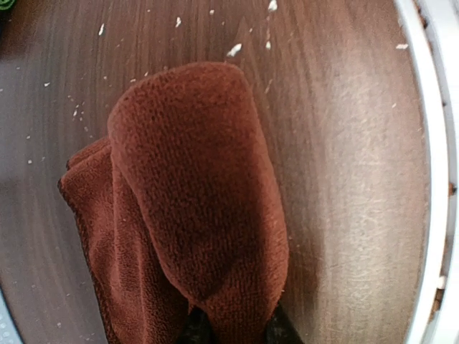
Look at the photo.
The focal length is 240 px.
- How much should the end effector move right or left, up or down, and forward or back to get to the folded towel at [201, 208] (centimetres)?
- left: 1.3 cm, then up: 4.5 cm, then forward: 0.5 cm
